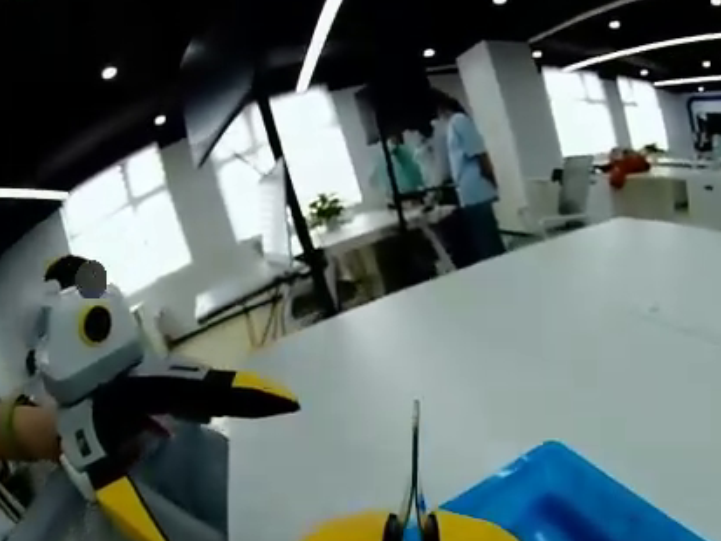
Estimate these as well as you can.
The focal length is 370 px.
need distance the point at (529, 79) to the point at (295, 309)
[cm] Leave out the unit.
335
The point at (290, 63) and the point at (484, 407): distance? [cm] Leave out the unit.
418
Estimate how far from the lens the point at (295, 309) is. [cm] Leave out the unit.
216
